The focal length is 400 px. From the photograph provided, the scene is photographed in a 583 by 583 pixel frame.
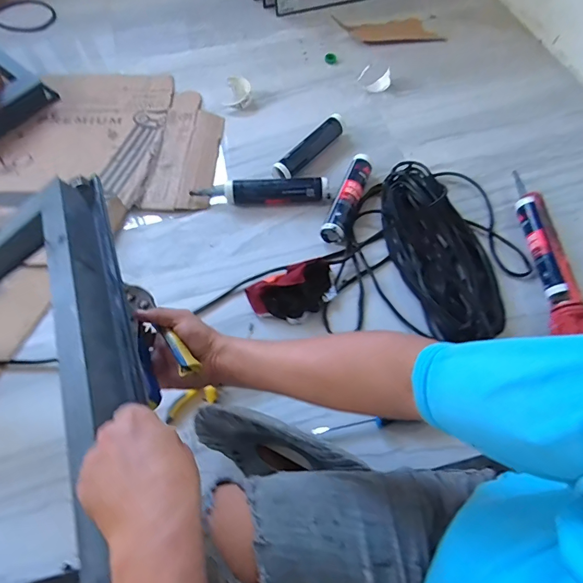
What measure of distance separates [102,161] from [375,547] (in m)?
0.884

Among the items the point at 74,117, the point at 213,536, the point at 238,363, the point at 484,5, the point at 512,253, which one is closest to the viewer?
the point at 213,536

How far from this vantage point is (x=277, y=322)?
2.357 ft

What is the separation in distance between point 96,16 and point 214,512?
1.487 meters

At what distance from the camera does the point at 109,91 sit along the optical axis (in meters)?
1.011

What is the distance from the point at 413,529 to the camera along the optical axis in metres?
0.402

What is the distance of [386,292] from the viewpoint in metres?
0.740

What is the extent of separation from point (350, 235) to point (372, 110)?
1.377ft

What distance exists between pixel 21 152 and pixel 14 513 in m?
0.759

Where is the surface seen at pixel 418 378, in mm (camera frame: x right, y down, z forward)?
(110, 75, 343)

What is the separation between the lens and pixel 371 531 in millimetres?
391

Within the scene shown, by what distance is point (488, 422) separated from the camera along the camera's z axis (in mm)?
273

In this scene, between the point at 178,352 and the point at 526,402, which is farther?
the point at 178,352

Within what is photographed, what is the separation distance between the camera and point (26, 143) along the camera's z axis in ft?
3.044

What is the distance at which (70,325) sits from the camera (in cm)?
39.8

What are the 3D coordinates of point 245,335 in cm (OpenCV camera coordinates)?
(-8.2, 7.8, 71.2)

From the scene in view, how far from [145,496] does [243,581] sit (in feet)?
0.472

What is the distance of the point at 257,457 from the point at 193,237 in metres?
0.463

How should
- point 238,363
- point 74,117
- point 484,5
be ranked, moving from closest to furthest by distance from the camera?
point 238,363, point 74,117, point 484,5

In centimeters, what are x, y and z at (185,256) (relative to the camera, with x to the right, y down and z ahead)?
(-21.2, -6.9, 79.3)

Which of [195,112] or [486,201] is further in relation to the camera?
[195,112]

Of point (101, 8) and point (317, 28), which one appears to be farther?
point (101, 8)

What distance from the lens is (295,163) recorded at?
2.816 feet
